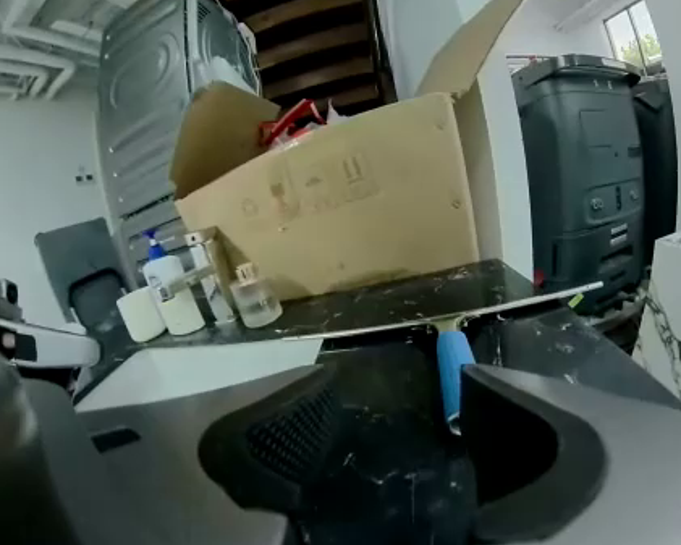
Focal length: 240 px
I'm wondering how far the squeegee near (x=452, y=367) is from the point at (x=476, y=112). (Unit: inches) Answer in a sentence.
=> The Euclidean distance from the point at (x=476, y=112) to the squeegee near (x=452, y=367) measures 25in.
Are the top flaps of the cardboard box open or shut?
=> The flaps of the cardboard box are open.
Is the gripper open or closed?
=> The gripper is open, with a wide gap between its two fingers.
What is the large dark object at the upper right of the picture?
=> A wheeled rubbish bin
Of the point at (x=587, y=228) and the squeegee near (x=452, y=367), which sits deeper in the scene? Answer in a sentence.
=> Comparing the point at (x=587, y=228) with the squeegee near (x=452, y=367), the object at greater depth is the point at (x=587, y=228).
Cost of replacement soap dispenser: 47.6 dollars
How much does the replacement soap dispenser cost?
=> 47.6 dollars
